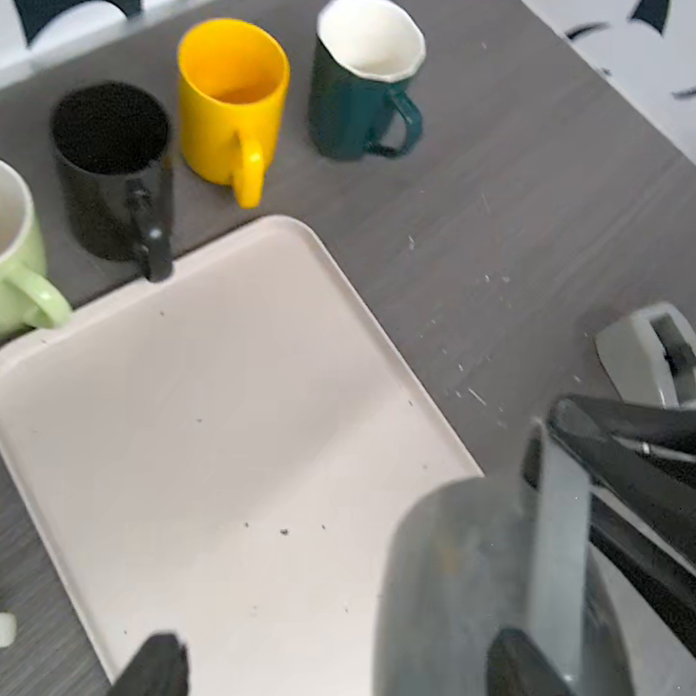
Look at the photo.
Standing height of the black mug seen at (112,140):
10 centimetres
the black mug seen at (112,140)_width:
7 centimetres
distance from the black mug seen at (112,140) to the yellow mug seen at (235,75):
11 centimetres
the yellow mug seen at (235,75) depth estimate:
52 centimetres
